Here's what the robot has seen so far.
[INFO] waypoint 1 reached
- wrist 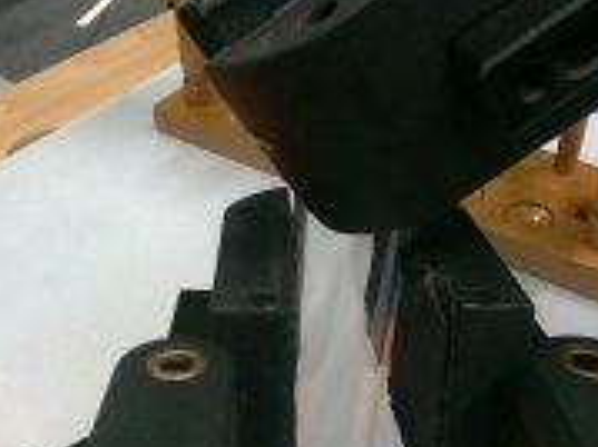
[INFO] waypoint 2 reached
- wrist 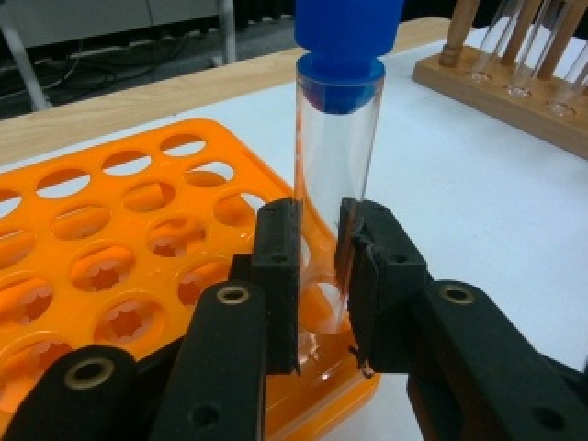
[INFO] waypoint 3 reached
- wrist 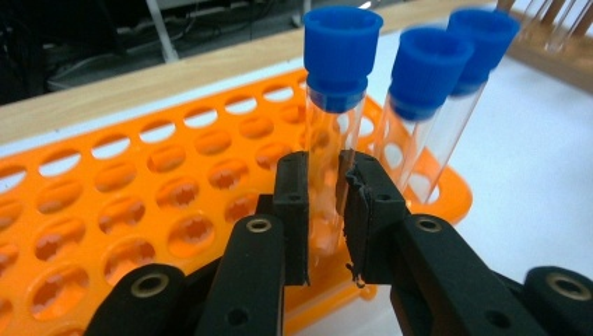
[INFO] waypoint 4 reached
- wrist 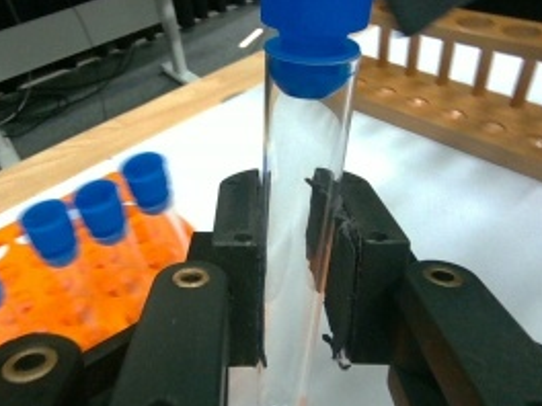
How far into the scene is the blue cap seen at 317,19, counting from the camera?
It's roughly 2 inches from the lens.
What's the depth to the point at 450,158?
Maybe 13 inches.
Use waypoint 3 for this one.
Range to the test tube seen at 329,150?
I'd say 3 inches.
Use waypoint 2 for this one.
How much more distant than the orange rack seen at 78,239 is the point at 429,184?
The point at 429,184 is 4 inches farther back.
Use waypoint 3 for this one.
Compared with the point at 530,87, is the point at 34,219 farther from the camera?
No
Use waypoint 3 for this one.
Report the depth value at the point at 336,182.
Roughly 3 inches.
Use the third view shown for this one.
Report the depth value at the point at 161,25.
Looks like 54 inches.
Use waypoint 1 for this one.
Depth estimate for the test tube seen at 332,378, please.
Roughly 3 inches from the viewpoint.
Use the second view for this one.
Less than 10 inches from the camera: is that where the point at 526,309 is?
Yes
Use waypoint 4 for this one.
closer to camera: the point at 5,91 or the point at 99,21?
The point at 99,21 is in front.
